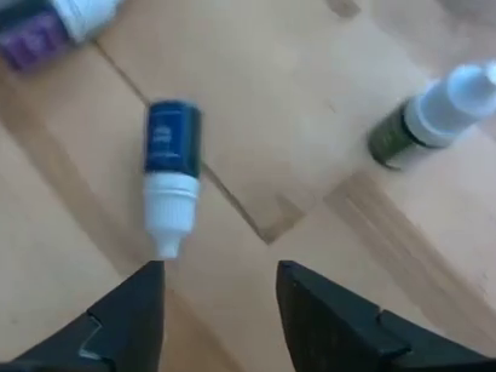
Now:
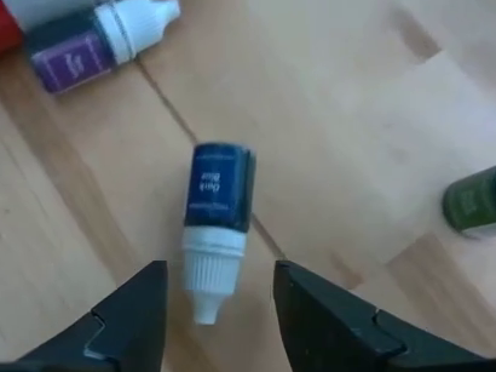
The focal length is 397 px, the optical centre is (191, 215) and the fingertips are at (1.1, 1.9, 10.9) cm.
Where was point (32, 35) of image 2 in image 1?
out of view
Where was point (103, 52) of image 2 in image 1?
[59, 31]
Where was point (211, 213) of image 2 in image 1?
[165, 161]
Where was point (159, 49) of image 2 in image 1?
[112, 28]
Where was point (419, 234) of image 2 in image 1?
[351, 171]
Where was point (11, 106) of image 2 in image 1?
out of view
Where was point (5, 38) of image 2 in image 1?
out of view
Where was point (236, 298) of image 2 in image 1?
[195, 234]
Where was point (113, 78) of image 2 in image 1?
[72, 57]
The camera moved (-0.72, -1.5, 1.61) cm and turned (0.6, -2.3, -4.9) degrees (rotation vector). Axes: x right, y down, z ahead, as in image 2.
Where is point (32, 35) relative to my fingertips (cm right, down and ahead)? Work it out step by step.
Same point in image 1: out of view, so can't triangulate
Depth by eye ≈ 11.5 cm
Right of the camera = (x - centre x) * depth / focal length = (32 - 191) * 11.5 / 397 = -4.6 cm
Down from the camera = (y - centre y) * depth / focal length = (35 - 215) * 11.5 / 397 = -5.2 cm
Offset = (right, down, depth) - fingertips = (-4.6, -5.2, 11.5) - (1.1, 1.9, 10.9) = (-5.7, -7.1, 0.6) cm
Would closing now pinch that exact spot? no
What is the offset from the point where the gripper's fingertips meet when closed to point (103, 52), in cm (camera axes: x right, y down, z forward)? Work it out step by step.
Same point in image 1: (59, 31)
Lens distortion: small
Without the rotation = (59, 31) rotated by (-0.6, 2.3, 4.9) degrees = (93, 28)
Shift in y = 28 - 52 = -24 px
Pixels from centre = 28 - 215 = -187 px
Depth = (focal length * move down - pixels from centre * move ahead) / shift = (397 * (-1.5) - (-187) * 1.61) / (-24) = (-595.5 - (-301.07)) / (-24) = -294.43 / (-24) = 12.3 cm
Right of the camera = (x - centre x) * depth / focal length = (103 - 191) * 12.3 / 397 = -2.7 cm
Down from the camera = (y - centre y) * depth / focal length = (52 - 215) * 12.3 / 397 = -5.1 cm
Offset = (right, down, depth) - fingertips = (-2.7, -5.1, 12.3) - (1.1, 1.9, 10.9) = (-3.8, -7.0, 1.4) cm
Would closing now pinch that exact spot? no
